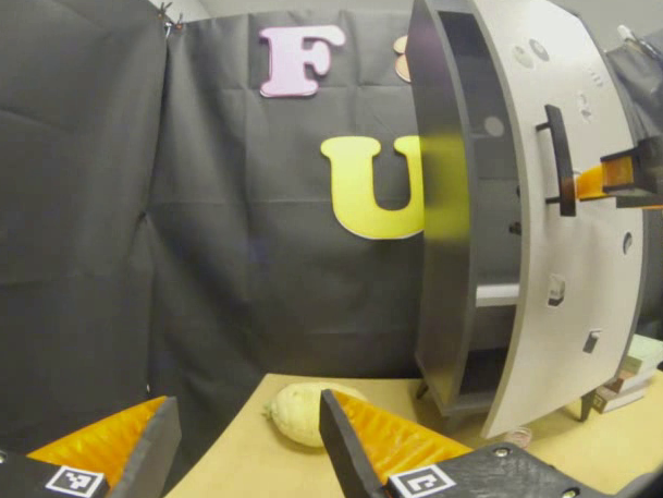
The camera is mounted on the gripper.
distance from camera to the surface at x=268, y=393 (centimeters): 85
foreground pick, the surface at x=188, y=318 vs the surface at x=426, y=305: surface at x=426, y=305
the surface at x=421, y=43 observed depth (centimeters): 61
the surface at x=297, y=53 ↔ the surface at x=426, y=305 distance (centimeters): 92
